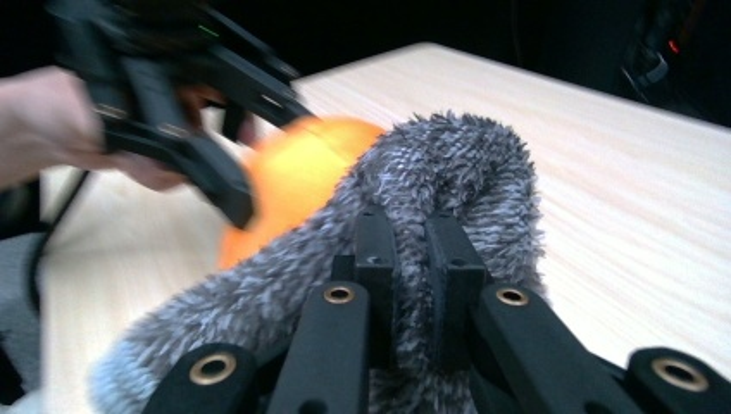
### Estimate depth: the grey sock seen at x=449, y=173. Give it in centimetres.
Its depth is about 9.7 centimetres.

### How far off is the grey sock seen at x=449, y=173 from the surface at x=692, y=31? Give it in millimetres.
~1920 millimetres

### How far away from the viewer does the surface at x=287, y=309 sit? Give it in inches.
Looks like 3.2 inches.

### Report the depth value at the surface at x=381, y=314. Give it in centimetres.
7.4 centimetres.

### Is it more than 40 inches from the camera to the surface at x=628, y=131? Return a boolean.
false

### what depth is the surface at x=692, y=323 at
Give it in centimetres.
22.0 centimetres.

